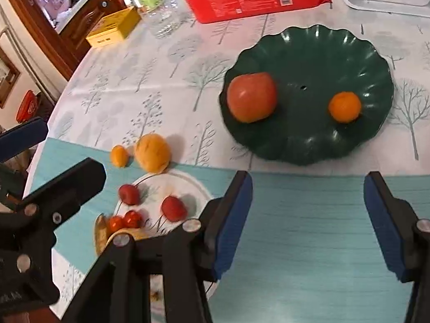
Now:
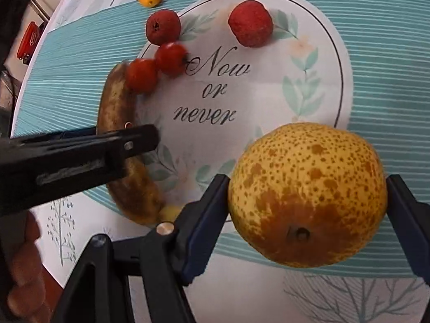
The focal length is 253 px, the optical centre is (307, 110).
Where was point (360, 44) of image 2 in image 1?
hidden
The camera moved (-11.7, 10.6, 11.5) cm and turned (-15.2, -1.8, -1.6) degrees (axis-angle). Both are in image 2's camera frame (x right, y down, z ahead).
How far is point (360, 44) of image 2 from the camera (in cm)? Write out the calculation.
In image 1: hidden, so can't triangulate
Estimated depth: about 17.2 cm
